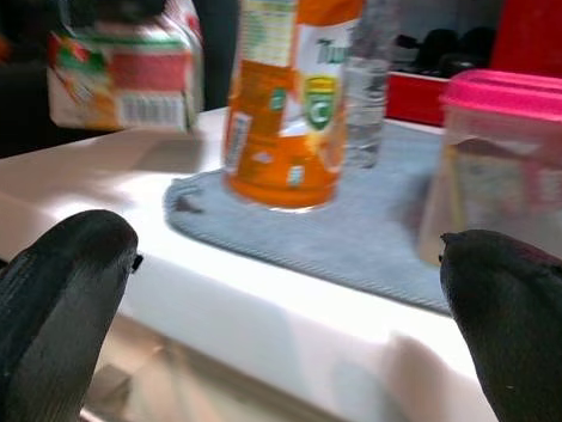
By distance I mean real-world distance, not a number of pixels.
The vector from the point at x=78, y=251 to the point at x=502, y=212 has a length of 138 millimeters.
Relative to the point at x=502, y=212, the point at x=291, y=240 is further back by 25 millimeters.
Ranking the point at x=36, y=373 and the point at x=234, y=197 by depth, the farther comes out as the point at x=234, y=197.
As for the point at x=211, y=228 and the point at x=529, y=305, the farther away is the point at x=211, y=228.
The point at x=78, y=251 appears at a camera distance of 74 millimeters.
